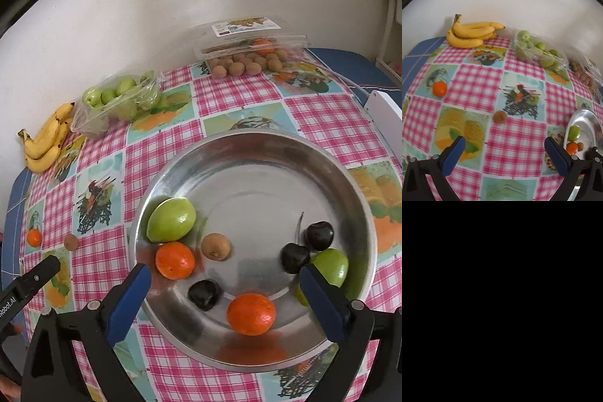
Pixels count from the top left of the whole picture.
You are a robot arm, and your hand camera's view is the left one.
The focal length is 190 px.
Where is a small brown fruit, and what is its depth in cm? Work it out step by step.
Pixel: (215, 246)
Endpoints: (201, 241), (231, 252)
Apparent size = sqrt((231 - 201)^2 + (252 - 241)^2) = 32 px
True size: about 3.0 cm
Depth = focal length * true size / apparent size = 190 * 3.0 / 32 = 17.8 cm
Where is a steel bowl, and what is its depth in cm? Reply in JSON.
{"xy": [256, 148], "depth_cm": 19.9}
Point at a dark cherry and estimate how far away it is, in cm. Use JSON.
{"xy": [204, 294], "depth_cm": 16.1}
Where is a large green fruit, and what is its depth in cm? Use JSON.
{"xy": [172, 219], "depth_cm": 17.4}
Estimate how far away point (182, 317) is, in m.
0.17
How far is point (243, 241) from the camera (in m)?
0.19
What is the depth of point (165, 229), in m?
0.17
